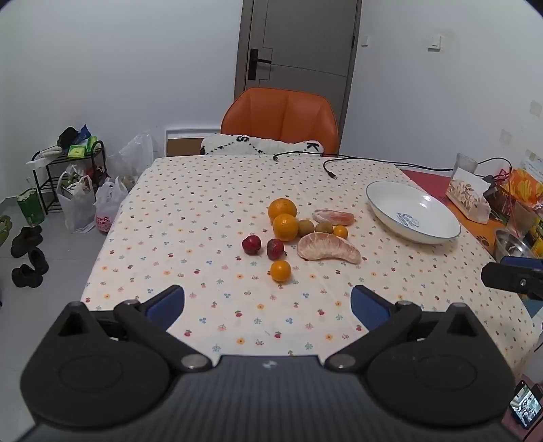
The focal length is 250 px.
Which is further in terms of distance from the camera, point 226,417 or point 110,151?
point 110,151

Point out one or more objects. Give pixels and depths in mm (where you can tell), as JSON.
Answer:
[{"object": "flower-print cloth", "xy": [210, 204], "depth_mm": 430}, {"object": "empty white bowl", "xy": [412, 211], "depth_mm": 474}, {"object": "large pomelo segment", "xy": [328, 252], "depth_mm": 336}, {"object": "orange chair", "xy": [280, 117], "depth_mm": 1014}, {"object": "smaller grapefruit segment", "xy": [333, 218], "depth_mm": 403}, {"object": "black cable", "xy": [331, 174]}]

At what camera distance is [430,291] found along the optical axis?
29.9cm

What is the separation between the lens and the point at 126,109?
1.475 meters

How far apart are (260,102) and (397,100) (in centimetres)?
88.8

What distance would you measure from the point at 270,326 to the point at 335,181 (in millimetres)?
416

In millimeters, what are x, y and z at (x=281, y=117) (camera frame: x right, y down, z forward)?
(53, -472, 1013)

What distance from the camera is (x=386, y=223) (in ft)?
1.290

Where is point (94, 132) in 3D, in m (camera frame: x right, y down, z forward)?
(-1.333, -0.723, 1.483)

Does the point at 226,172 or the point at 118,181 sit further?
the point at 118,181

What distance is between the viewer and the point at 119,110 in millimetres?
1461

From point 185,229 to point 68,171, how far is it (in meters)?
1.727

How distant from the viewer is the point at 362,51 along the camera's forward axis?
1.451 metres

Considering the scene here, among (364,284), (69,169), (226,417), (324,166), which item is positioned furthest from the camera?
(69,169)

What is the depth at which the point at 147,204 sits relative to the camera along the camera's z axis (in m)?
0.412

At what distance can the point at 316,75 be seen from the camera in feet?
5.350

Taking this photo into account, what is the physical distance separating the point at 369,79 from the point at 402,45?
0.410 metres

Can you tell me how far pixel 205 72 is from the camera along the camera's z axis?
58.20 inches
